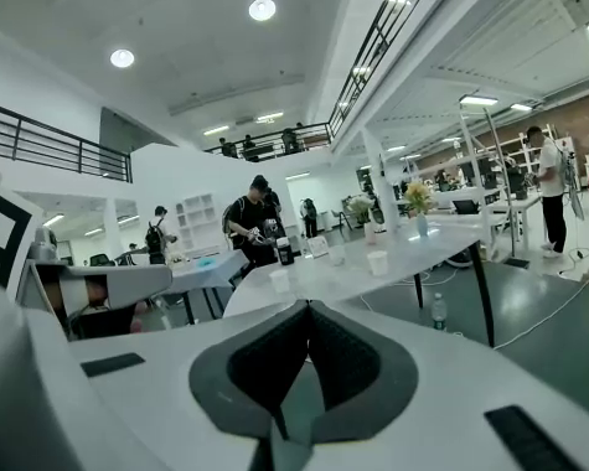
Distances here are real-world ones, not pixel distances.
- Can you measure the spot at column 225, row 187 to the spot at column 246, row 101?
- 12.8 ft
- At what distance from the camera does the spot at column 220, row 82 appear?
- 14.8 ft
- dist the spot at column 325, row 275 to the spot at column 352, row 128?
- 13.4 ft
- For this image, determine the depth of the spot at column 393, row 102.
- 7.9 ft
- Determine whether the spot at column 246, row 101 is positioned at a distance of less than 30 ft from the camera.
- yes
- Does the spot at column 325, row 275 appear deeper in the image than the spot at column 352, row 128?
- no
